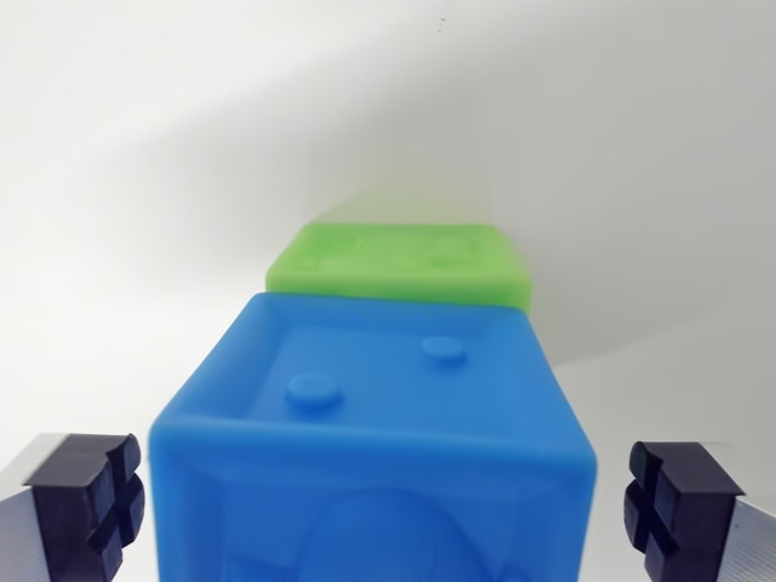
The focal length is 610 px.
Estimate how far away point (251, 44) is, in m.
0.16
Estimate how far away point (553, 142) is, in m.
0.16
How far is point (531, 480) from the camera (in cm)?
7.5
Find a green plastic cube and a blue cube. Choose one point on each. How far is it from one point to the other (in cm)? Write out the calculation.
Green plastic cube: pixel (440, 263), depth ≈ 13.4 cm
Blue cube: pixel (352, 439), depth ≈ 7.5 cm
Difference across the image ≈ 2.9 cm
Depth difference = 13.4 − 7.5 = 5.9 cm
Straight-line distance = √(difference across the image² + depth difference²) = √(2.9² + 5.9²) = 6.6 cm
